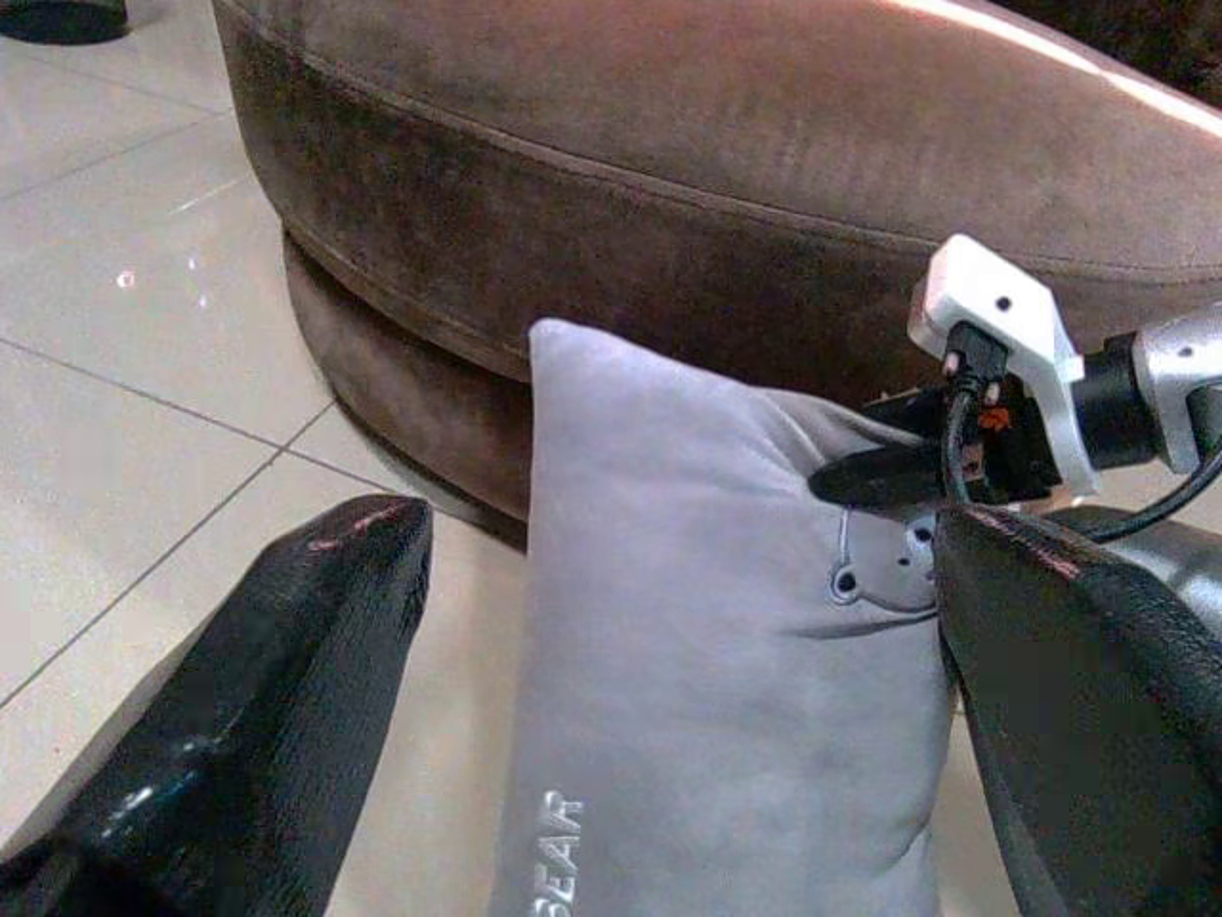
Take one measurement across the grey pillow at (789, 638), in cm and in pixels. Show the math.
True span ≈ 17.7 cm
Endpoints: (528, 619), (937, 649)
Apparent span = √((937 - 528)² + (649 - 619)²) = 410 px
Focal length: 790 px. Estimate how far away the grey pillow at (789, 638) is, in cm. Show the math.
Depth = focal length × true span / apparent span = 790 × 17.7 / 410 = 34.1 cm
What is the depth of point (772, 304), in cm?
39.0
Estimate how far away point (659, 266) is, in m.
0.392
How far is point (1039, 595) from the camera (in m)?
0.080
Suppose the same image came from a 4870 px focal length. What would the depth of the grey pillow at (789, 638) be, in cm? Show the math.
Depth = focal length × true span / apparent span = 4870 × 17.7 / 410 = 210.2 cm
